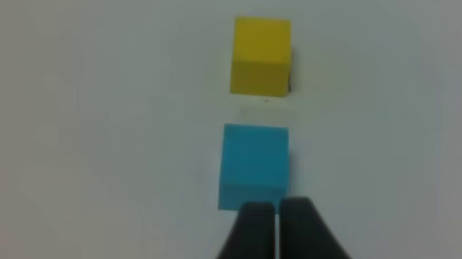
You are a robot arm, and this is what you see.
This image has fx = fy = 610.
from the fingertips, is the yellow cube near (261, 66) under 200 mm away No.
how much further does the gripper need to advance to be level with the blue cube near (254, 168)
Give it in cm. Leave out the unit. 20.7
